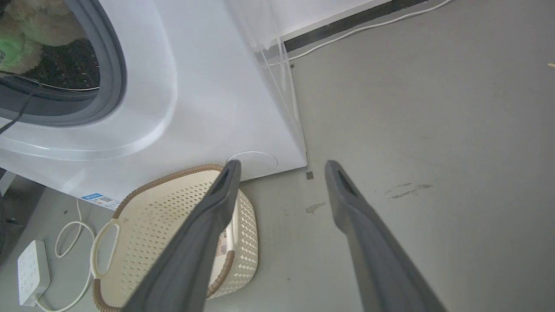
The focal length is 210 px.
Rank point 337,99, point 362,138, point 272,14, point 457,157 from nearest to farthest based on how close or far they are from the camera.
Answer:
point 457,157 < point 362,138 < point 337,99 < point 272,14

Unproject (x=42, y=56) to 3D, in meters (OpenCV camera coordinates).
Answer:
(-0.397, -0.167, 0.341)

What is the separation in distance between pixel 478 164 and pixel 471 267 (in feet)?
0.63

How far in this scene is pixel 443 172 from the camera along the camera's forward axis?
0.41m

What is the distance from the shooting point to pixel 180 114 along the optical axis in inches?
13.06

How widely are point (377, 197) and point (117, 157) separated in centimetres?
52.4

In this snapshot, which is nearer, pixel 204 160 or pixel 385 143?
pixel 204 160

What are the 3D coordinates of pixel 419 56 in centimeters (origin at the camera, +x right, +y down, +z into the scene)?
(40.0, -27.1, 57.8)

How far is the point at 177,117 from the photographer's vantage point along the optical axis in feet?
1.10

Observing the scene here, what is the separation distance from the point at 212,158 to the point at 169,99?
14.9 cm

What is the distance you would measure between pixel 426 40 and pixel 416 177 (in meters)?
0.44

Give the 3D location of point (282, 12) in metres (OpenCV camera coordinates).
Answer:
(0.023, -0.472, 0.705)

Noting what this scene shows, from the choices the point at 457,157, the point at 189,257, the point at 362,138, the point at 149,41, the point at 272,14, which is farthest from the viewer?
the point at 272,14

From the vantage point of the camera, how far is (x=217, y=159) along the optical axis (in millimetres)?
437

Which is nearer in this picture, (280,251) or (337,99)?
(280,251)

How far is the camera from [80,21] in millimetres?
230

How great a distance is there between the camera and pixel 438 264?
0.34 metres

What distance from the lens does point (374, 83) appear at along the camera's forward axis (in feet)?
1.92

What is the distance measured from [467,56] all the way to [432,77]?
0.11 meters

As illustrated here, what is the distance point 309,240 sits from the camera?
1.425ft

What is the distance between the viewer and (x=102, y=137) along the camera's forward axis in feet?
1.29

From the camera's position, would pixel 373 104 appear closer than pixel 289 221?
No

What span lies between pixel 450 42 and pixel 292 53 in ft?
1.60
